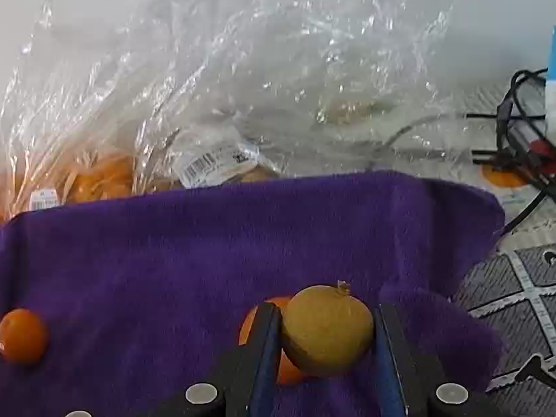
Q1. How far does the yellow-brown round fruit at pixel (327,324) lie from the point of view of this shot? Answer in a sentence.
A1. In camera coordinates, the yellow-brown round fruit at pixel (327,324) has a depth of 4.1 in.

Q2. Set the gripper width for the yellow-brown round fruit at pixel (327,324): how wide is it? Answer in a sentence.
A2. The yellow-brown round fruit at pixel (327,324) measures 1.0 in across.

